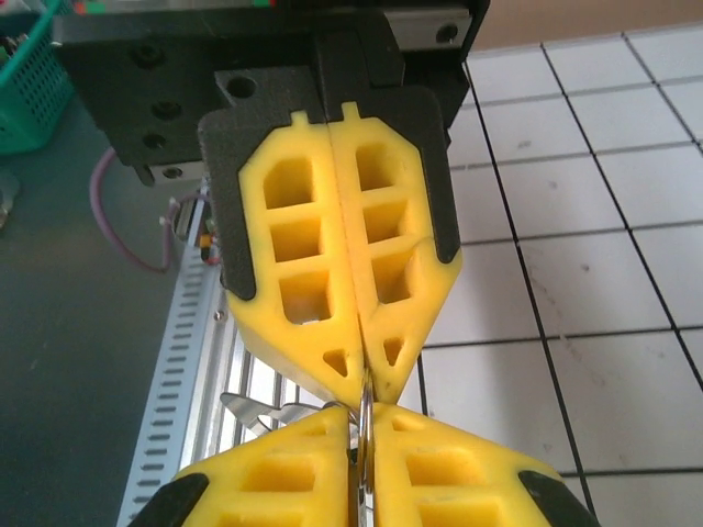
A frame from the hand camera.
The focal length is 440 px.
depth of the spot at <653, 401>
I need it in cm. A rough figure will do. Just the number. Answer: 31
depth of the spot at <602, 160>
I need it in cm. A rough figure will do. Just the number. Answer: 44
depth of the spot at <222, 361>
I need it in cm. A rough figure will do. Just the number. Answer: 37
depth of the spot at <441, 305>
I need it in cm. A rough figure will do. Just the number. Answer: 9
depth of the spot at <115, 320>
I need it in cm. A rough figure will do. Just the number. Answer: 41
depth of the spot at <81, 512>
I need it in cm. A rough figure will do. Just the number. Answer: 32
